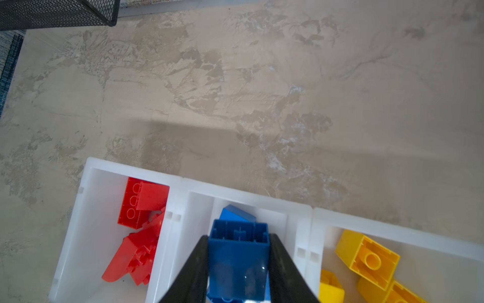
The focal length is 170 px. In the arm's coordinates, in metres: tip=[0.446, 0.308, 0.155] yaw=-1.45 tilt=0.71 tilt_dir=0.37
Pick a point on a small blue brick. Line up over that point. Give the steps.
Small blue brick: pixel (232, 213)
Where the gripper would land: (237, 246)
Offset right in the picture ≈ -0.027 m
Offset up in the picture ≈ 0.003 m
Picture right, in the arm's axes = (cos(yaw), sin(yaw)) = (cos(-1.45), sin(-1.45)) = (0.121, -0.993)
Picture up, in the arm's axes = (-sin(yaw), cos(yaw)) = (0.993, 0.121)
Move = offset right × picture right + offset up × picture up = -0.027 × (0.121, -0.993) + 0.003 × (0.993, 0.121) = (0.000, 0.027) m
Goal = tip + move = (0.446, 0.308) + (0.000, 0.027) = (0.446, 0.335) m
Distance to move = √(0.000² + 0.027²) = 0.027 m
Already lined up (within 0.02 m)? 0.027 ≥ 0.02, so no
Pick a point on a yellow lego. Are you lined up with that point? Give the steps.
Yellow lego: pixel (368, 259)
Where the gripper would land: (237, 246)
Offset right in the picture ≈ 0.107 m
Offset up in the picture ≈ -0.032 m
Picture right, in the arm's axes = (cos(yaw), sin(yaw)) = (cos(-1.45), sin(-1.45)) = (0.121, -0.993)
Picture up, in the arm's axes = (-sin(yaw), cos(yaw)) = (0.993, 0.121)
Move = offset right × picture right + offset up × picture up = 0.107 × (0.121, -0.993) + (-0.032) × (0.993, 0.121) = (-0.019, -0.110) m
Goal = tip + move = (0.446, 0.308) + (-0.019, -0.110) = (0.427, 0.198) m
Distance to move = √((-0.019)² + (-0.110)²) = 0.112 m
Lined up (within 0.02 m)? 0.112 ≥ 0.02, so no
